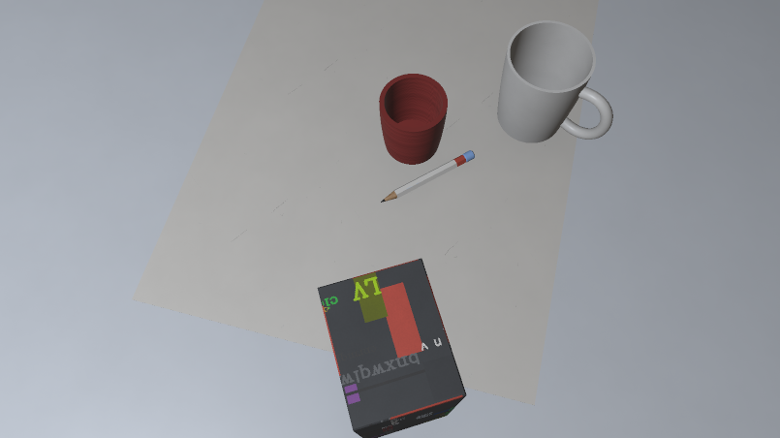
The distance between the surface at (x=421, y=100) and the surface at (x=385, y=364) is 27.4 centimetres.
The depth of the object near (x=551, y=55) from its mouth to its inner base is 8.6 centimetres.
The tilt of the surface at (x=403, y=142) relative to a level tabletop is 88 deg.
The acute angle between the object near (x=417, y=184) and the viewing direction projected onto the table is 63 deg.
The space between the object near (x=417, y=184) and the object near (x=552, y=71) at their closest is 3.9 centimetres.
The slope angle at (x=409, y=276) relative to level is 0 deg.
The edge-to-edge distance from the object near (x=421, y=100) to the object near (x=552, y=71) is 5.1 centimetres.
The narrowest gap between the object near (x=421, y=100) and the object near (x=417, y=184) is 1.2 centimetres.
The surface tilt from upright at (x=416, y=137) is 0 deg.
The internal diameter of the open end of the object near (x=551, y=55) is 6.6 centimetres.
